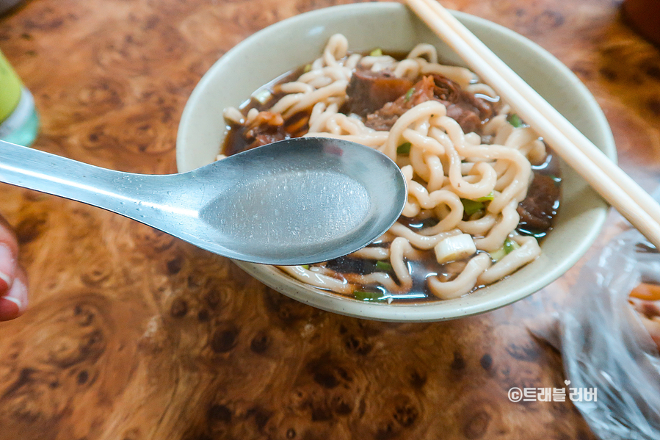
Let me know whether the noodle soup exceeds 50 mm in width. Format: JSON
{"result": true}
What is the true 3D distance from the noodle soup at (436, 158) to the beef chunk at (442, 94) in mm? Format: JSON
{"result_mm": 42}
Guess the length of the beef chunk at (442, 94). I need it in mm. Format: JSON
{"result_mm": 53}
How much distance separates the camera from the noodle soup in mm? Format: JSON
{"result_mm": 184}
